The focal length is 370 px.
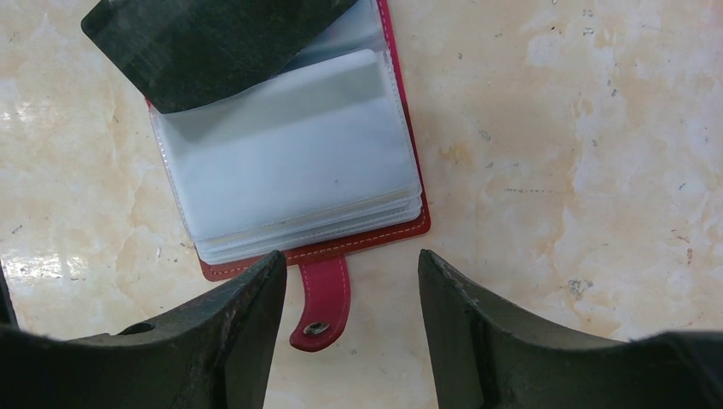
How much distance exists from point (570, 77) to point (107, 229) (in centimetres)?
21.3

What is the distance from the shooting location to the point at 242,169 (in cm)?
14.2

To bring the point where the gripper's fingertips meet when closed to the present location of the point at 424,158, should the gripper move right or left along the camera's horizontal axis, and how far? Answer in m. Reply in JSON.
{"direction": "right", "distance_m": 0.031}

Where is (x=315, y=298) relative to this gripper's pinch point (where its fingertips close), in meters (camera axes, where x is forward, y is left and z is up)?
(0.009, 0.016, -0.019)

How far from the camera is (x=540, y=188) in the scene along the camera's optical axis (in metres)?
0.17

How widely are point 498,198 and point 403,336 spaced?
0.261ft

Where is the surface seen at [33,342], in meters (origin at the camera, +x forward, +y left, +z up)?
(0.037, 0.034, -0.014)

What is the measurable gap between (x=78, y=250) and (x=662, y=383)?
204 mm

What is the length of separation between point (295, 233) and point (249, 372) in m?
0.06

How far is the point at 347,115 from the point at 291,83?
2.4 cm

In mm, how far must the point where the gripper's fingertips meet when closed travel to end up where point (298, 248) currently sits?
26

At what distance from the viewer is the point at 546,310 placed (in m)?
0.18

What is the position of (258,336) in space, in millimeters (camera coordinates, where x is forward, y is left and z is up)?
(106, 30, -37)

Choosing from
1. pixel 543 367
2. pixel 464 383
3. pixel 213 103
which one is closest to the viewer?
pixel 543 367

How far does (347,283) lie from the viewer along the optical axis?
0.17 metres

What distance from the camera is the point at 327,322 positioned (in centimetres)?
14.0

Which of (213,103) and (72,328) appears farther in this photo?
(72,328)

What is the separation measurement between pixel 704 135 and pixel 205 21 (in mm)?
212

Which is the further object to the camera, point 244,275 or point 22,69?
point 22,69

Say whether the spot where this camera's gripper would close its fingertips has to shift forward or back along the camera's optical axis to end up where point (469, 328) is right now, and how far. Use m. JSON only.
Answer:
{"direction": "back", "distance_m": 0.065}

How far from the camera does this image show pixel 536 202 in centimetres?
16.6

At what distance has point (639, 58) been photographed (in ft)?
0.51

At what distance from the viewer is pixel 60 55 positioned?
5.82 inches

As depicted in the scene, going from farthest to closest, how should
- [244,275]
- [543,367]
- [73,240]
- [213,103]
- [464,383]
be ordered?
[73,240], [213,103], [244,275], [464,383], [543,367]

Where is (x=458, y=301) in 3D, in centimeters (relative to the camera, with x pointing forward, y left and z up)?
(9.4, -2.5, -2.4)

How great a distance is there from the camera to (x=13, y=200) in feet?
0.52
